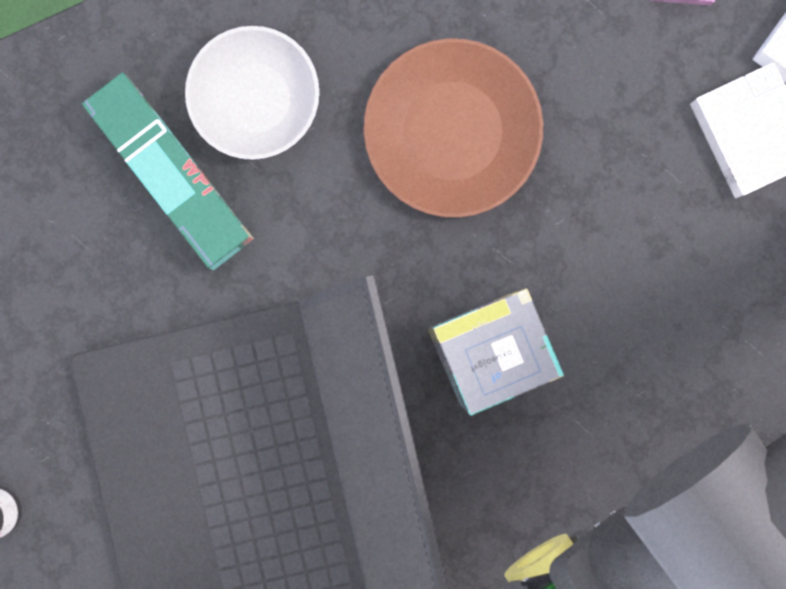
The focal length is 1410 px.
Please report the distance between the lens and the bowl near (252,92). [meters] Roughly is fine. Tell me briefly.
The camera depth at the bowl near (252,92) is 1.3 m.
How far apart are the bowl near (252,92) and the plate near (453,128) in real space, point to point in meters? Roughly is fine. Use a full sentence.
The direct distance between the bowl near (252,92) and the plate near (453,128) works out to 0.2 m.
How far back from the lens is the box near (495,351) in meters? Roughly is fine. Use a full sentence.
The distance from the camera to the box near (495,351) is 1.1 m.
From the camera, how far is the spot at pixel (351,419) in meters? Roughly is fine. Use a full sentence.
Measured from the camera, the spot at pixel (351,419) is 1.2 m away.
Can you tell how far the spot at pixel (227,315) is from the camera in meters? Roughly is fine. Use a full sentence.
Relative to the camera, the spot at pixel (227,315) sits at a depth of 1.3 m.
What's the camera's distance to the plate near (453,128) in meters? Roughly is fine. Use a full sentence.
The z-distance from the camera to the plate near (453,128) is 1.3 m.
